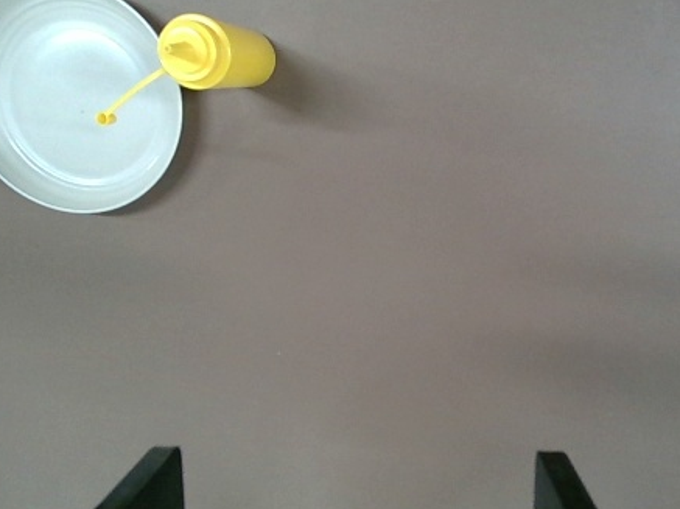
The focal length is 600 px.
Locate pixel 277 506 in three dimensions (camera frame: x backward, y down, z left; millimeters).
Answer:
(-657, 270, 65)

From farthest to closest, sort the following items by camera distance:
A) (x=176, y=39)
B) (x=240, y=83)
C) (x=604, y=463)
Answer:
(x=604, y=463) → (x=240, y=83) → (x=176, y=39)

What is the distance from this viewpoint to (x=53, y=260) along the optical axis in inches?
24.17

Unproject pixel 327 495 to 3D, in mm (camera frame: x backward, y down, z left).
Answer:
(-645, 255, 12)

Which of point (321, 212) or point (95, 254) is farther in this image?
point (95, 254)

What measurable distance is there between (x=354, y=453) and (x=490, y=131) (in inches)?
13.88

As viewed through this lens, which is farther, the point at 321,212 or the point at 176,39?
the point at 321,212

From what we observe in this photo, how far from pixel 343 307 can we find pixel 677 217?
0.321 meters

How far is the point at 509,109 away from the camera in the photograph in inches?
20.14

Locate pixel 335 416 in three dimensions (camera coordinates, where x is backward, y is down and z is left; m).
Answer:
(-0.618, 0.164, 0.004)

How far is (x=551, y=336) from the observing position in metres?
0.562

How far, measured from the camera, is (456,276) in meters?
0.559

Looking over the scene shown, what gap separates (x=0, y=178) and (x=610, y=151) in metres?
0.564

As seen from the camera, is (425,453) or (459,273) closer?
(459,273)

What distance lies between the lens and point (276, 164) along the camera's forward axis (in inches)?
21.85

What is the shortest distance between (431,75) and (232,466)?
44.5 centimetres

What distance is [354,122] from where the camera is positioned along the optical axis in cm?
53.4

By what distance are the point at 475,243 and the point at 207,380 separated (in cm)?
30.2

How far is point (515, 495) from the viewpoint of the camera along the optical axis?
615 mm

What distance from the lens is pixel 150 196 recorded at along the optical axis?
58.2 centimetres

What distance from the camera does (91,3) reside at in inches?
20.75

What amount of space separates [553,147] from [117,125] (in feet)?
1.282

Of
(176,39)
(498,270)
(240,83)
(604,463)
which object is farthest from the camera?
(604,463)
